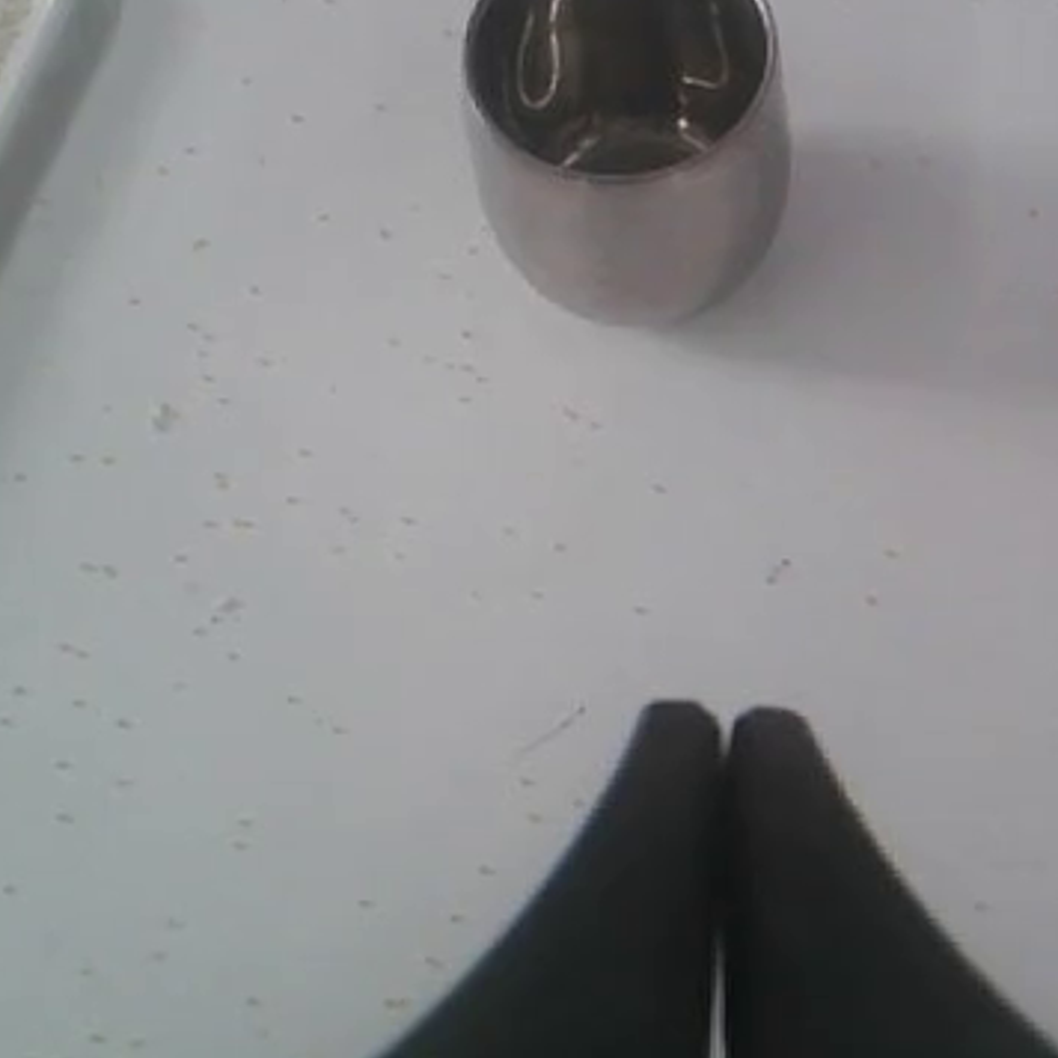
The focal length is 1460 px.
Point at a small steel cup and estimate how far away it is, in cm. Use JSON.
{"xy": [625, 111], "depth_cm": 36.6}
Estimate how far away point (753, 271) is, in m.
0.38
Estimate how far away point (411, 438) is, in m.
0.36
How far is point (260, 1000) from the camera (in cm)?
31.1
